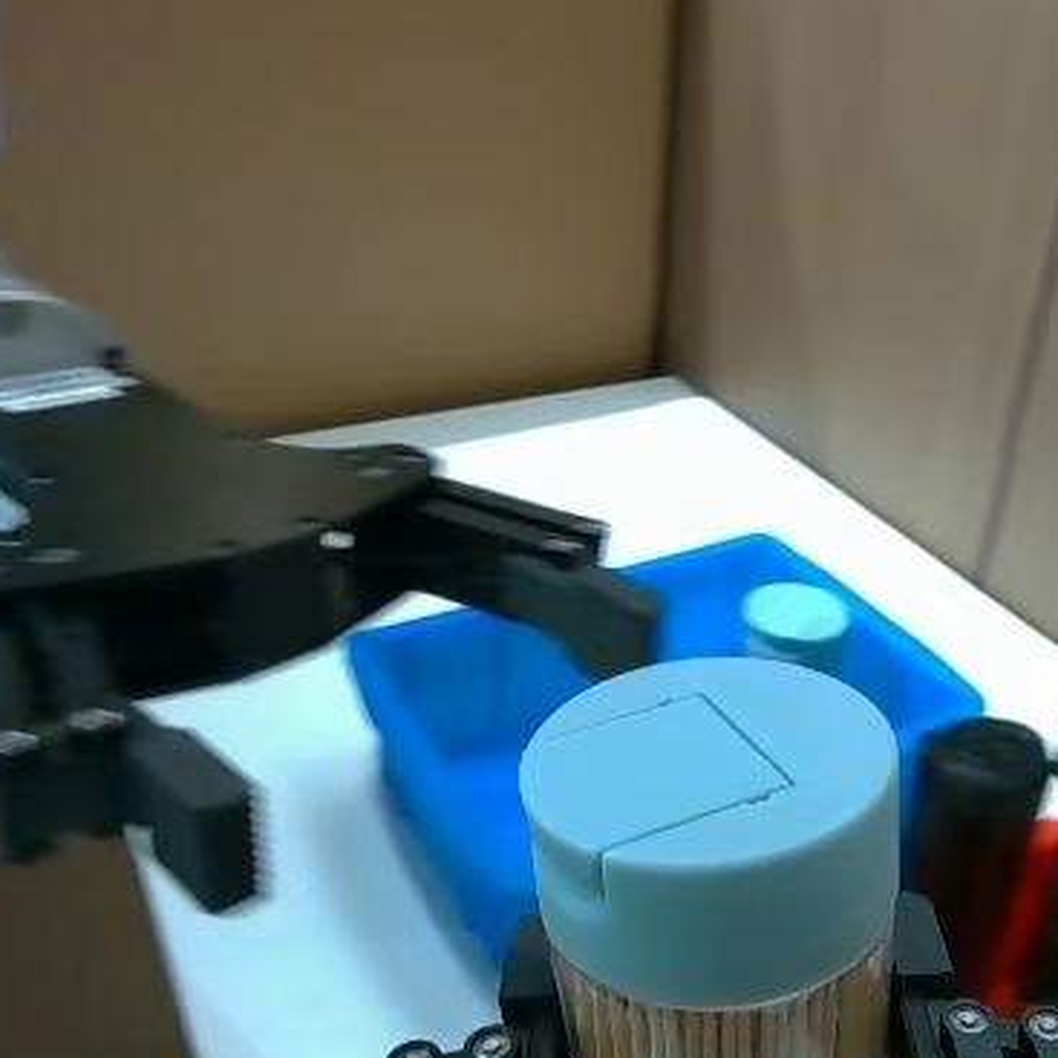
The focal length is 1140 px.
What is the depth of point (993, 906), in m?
0.34
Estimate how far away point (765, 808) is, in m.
0.13
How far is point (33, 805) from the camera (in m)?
0.15
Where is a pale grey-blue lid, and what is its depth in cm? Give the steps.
Pixel: (713, 808)
Opposite edges: (535, 844), (897, 823)
Size in pixels = √((897 − 535)² + (844 − 823)²) = 363 px
Physical size ≈ 4.2 cm
Depth = focal length × physical size / size in pixels = 1140 × 4.2 / 363 = 13.2 cm
